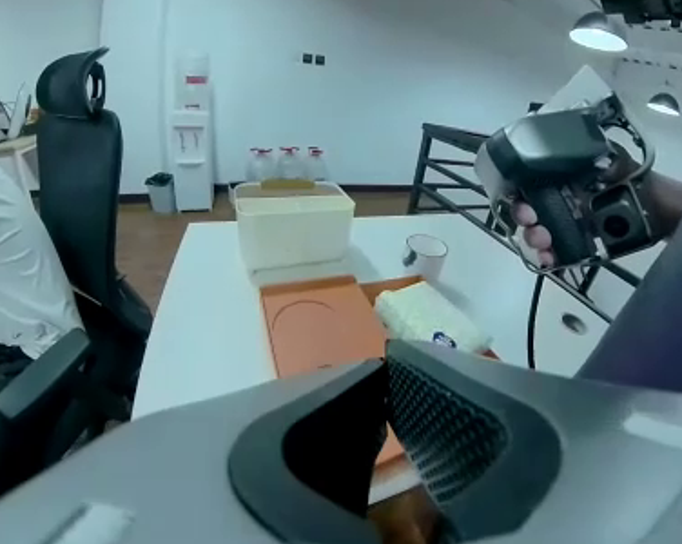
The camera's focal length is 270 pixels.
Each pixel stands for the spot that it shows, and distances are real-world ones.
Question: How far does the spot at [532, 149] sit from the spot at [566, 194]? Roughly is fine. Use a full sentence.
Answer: Between the spot at [566, 194] and the spot at [532, 149], the distance is 45 millimetres.

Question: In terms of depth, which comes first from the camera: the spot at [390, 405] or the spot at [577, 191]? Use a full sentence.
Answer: Of the spot at [390, 405] and the spot at [577, 191], the camera is closer to the spot at [390, 405].

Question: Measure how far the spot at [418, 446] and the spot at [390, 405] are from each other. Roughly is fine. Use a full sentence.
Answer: The estimated distance from the spot at [390, 405] to the spot at [418, 446] is 19 millimetres.

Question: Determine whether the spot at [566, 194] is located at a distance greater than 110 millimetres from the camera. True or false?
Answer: True

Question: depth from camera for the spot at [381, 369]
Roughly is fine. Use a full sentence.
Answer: The estimated depth of the spot at [381, 369] from the camera is 105 millimetres.

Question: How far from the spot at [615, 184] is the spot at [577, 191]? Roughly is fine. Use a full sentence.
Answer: The actual distance between the spot at [577, 191] and the spot at [615, 184] is close to 32 millimetres.

